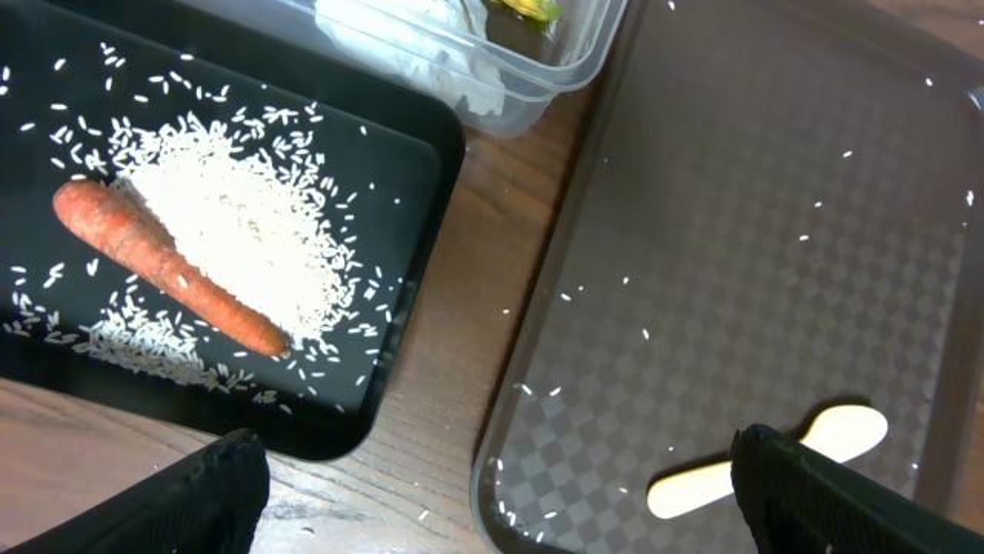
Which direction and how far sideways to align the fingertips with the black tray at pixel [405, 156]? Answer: About 5 centimetres to the left, I think.
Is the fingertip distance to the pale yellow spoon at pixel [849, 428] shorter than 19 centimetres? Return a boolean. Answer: false
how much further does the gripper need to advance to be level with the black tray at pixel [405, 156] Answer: It's 22 centimetres.
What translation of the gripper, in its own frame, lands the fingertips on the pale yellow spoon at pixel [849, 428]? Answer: Move 22 centimetres to the right, 15 centimetres down and 17 centimetres forward.
